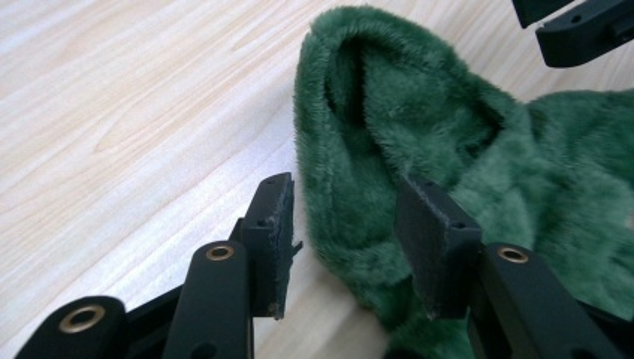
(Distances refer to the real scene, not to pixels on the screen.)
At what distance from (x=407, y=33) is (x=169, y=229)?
140 millimetres

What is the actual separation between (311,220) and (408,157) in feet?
0.166

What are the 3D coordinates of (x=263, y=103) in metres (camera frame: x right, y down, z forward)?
(-0.032, -0.045, 0.194)

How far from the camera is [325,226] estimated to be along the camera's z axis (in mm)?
142

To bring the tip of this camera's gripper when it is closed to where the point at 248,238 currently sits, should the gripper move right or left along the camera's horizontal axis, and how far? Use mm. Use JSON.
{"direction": "left", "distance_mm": 25}

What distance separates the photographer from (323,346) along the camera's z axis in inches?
5.62

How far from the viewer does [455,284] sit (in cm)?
7.2

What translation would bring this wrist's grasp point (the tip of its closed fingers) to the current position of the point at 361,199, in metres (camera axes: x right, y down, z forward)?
(0.010, 0.001, 0.031)

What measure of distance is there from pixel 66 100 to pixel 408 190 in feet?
0.651

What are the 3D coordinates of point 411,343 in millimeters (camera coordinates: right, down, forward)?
(31, 53, 105)

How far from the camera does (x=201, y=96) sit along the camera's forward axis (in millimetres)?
193

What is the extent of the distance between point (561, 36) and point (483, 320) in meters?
0.118

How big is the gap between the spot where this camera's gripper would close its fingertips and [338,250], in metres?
0.037

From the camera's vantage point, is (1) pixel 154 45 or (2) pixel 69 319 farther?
(1) pixel 154 45

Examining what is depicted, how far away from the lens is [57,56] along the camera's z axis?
0.196m

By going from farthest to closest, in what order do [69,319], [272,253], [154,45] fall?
[154,45], [272,253], [69,319]

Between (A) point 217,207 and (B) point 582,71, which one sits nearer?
(A) point 217,207

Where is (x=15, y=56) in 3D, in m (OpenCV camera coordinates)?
(-0.181, -0.074, 0.194)

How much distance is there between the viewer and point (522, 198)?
126 millimetres

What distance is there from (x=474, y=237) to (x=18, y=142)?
21.9 centimetres

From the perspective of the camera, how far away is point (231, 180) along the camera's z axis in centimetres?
17.2

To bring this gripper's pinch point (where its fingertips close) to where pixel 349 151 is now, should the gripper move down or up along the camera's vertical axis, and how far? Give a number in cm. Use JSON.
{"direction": "up", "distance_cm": 2.0}

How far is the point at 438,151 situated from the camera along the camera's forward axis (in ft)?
0.470

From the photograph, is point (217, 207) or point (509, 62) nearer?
point (217, 207)

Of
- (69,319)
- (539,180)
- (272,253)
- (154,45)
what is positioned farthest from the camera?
(154,45)

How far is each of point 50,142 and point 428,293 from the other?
0.200 m

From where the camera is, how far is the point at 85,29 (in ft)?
0.678
